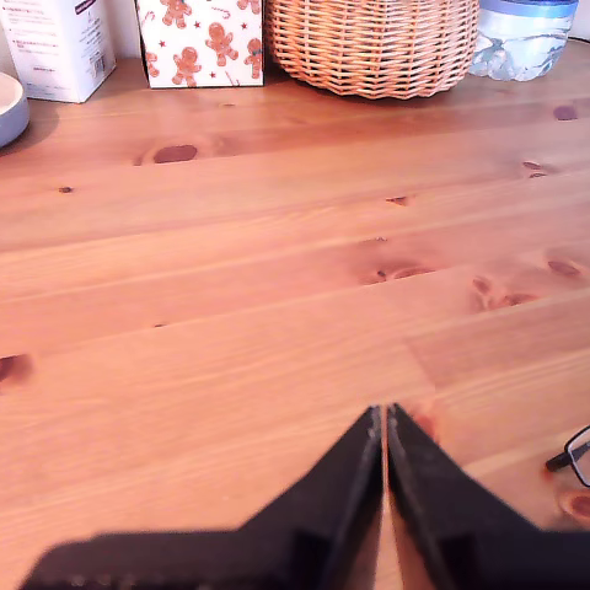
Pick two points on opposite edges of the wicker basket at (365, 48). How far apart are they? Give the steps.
True size ≈ 18.7 cm
Edges: (269, 49), (473, 49)
Size in pixels = 473 − 269 = 204 px
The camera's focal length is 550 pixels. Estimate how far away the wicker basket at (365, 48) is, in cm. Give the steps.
Distance from the camera = focal length × true size / size in pixels = 550 × 18.7 / 204 = 50.4 cm
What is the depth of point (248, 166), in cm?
41.6
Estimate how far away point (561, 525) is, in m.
0.237
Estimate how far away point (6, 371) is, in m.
0.278
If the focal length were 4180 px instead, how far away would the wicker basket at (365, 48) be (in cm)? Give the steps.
Distance from the camera = focal length × true size / size in pixels = 4180 × 18.7 / 204 = 383.2 cm
